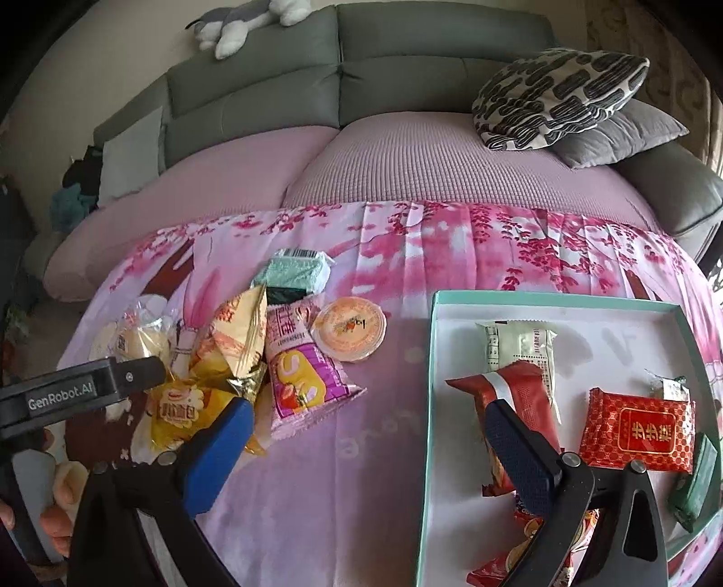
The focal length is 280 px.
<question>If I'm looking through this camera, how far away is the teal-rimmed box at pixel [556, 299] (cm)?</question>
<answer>18.3 centimetres</answer>
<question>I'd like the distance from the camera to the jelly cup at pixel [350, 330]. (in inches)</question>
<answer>7.1 inches</answer>
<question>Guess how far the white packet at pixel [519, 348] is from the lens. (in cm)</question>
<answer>16.6 centimetres</answer>
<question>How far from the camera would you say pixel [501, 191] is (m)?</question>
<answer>0.330 metres</answer>
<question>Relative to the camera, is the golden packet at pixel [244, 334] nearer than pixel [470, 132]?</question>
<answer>yes</answer>
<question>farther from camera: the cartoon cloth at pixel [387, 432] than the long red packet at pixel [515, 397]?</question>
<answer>yes</answer>
